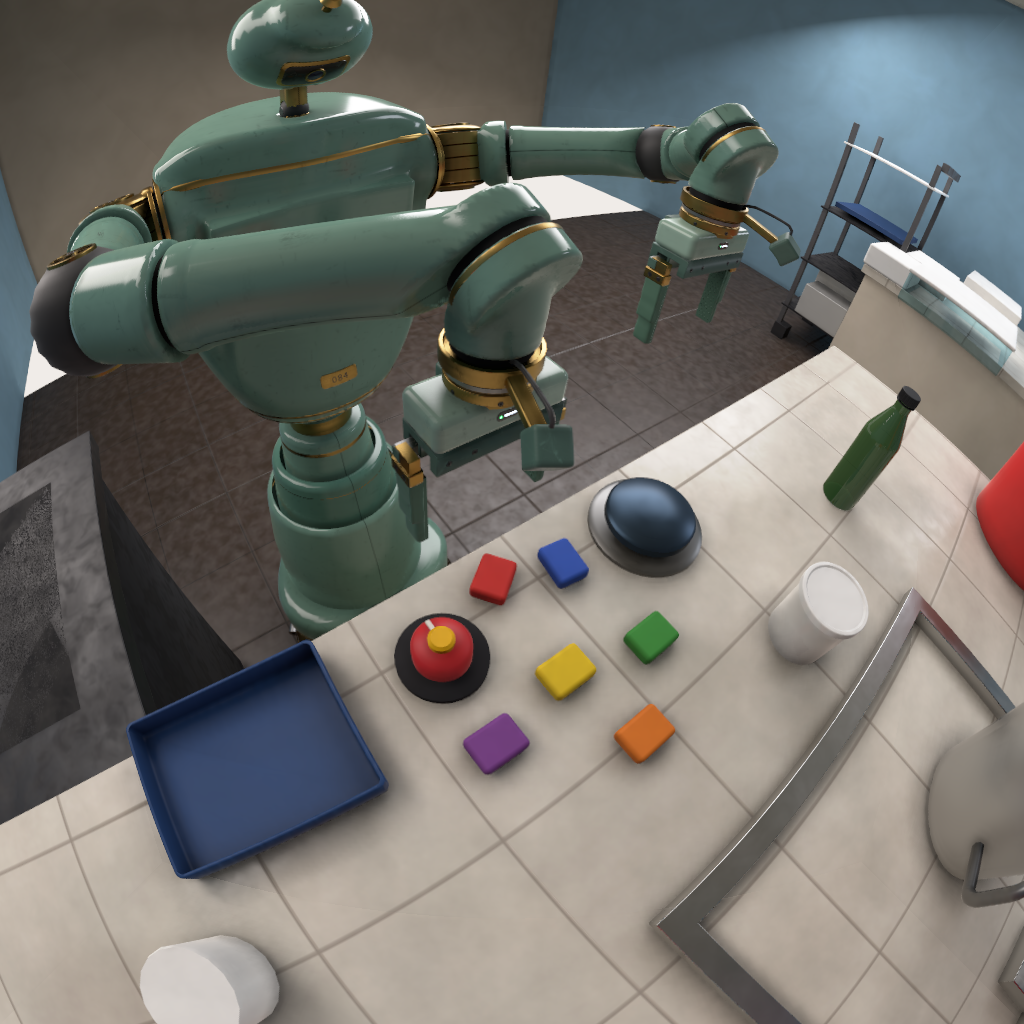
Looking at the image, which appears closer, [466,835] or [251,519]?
[466,835]

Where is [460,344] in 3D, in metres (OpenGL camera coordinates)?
(-0.030, 0.098, -0.291)

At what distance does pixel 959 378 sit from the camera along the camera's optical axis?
150.3 cm

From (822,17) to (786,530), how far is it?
13.095 feet

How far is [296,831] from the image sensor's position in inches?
14.01

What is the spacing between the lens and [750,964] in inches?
12.52

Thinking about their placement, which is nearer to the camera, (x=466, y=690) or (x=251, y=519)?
(x=466, y=690)

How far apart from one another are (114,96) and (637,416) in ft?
13.58

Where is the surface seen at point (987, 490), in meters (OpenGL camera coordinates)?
(0.946, 0.043, -0.722)

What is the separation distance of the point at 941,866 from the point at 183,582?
6.311ft

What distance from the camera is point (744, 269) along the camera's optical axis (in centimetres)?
349.9

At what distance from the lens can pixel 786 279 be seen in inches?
132.08

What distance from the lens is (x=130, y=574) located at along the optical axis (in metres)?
0.66

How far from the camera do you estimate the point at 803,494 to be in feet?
2.31

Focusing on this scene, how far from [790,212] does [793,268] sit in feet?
1.46

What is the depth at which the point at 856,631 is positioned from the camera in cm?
45.7

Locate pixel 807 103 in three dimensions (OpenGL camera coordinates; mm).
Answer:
(2079, 2874, -2410)

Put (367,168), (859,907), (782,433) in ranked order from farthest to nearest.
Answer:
(782,433)
(367,168)
(859,907)

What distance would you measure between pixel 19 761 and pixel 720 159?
0.94 metres

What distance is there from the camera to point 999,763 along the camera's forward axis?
319 mm

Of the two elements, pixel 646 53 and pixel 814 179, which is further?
pixel 646 53

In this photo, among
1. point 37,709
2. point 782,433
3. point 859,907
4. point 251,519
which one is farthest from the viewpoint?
point 251,519

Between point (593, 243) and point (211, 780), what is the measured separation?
3.79 meters
